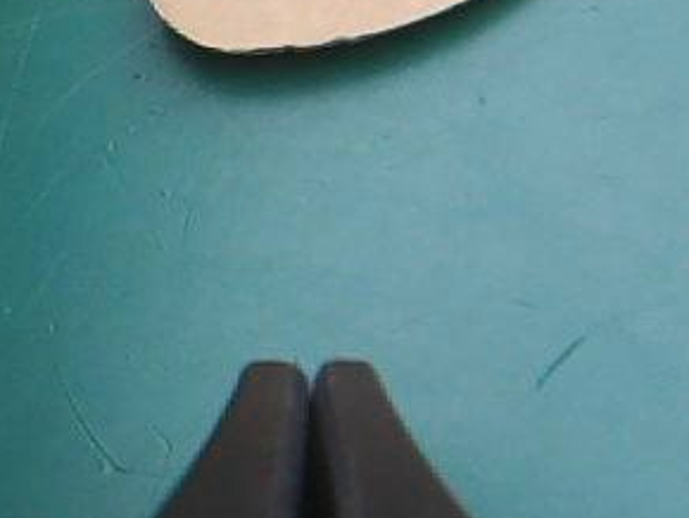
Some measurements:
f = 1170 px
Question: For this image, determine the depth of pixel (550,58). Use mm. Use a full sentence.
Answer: Relative to the camera, pixel (550,58) sits at a depth of 219 mm.

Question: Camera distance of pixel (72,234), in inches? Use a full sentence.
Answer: Looking through the camera, pixel (72,234) is about 8.4 in away.

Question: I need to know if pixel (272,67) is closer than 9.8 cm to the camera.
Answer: no

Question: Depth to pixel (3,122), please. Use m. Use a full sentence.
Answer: Measured from the camera, pixel (3,122) is 0.220 m away.

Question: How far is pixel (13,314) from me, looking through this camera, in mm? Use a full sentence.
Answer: Pixel (13,314) appears at a camera distance of 211 mm.

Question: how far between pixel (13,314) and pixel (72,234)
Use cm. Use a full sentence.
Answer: As the crow flies, pixel (13,314) to pixel (72,234) is 1.8 cm.

